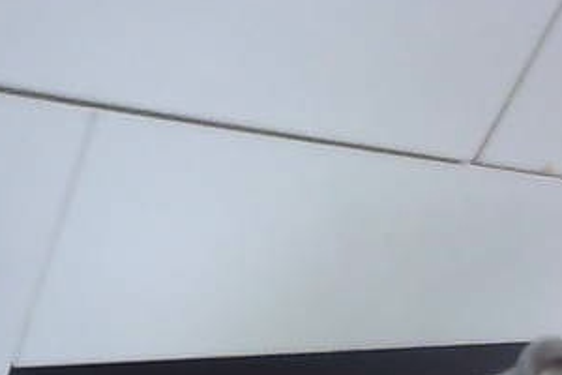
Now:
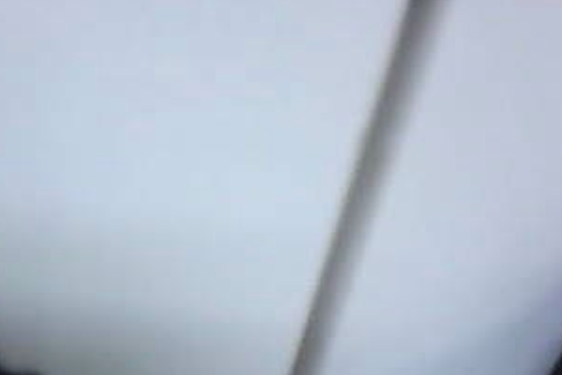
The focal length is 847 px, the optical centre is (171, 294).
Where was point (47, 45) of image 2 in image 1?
out of view
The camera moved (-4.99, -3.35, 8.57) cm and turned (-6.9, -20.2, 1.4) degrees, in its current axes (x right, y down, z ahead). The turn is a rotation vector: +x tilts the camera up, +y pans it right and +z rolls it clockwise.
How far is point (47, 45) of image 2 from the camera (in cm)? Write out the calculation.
Match in image 1: out of view, so can't triangulate
Estimated depth ≈ 6.0 cm
